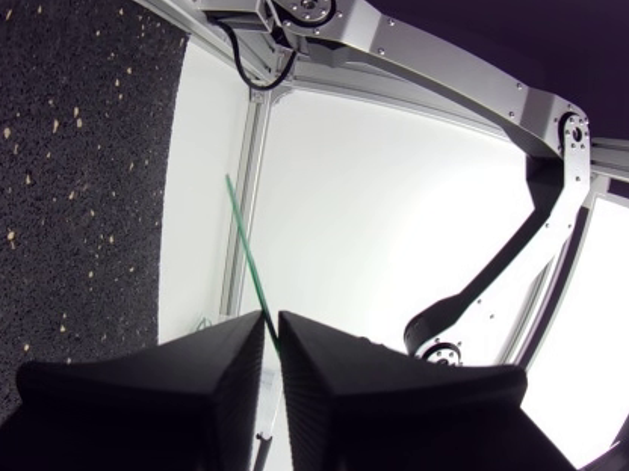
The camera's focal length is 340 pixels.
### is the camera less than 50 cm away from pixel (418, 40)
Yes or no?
Yes.

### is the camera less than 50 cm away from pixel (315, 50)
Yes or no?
Yes.

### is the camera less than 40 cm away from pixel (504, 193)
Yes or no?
No.

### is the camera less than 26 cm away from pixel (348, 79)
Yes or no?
No.

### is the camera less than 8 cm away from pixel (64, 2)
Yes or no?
No.

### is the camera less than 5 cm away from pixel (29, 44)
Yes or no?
No.

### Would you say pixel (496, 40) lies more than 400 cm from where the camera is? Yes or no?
No.

